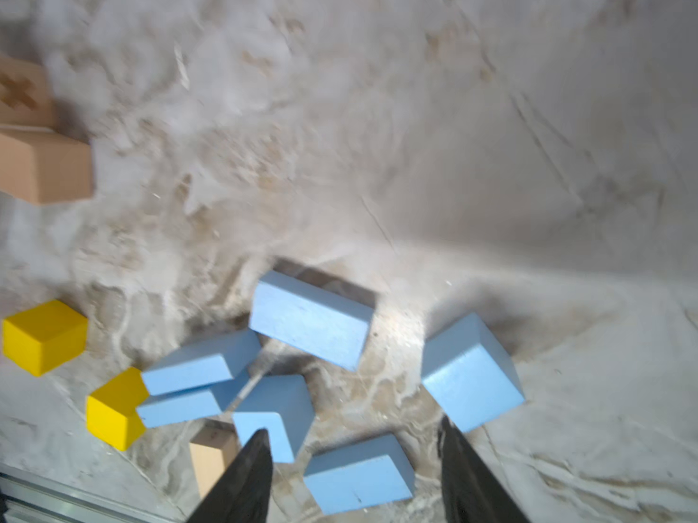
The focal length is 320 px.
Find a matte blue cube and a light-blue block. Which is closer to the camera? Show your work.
Matte blue cube: at (359, 476), depth: about 17.8 cm
Light-blue block: at (469, 377), depth: about 12.9 cm
Compare the depths: 12.9 < 17.8
Closer: light-blue block
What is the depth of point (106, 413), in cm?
19.5
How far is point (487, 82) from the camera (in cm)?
12.5
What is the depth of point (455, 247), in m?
0.15
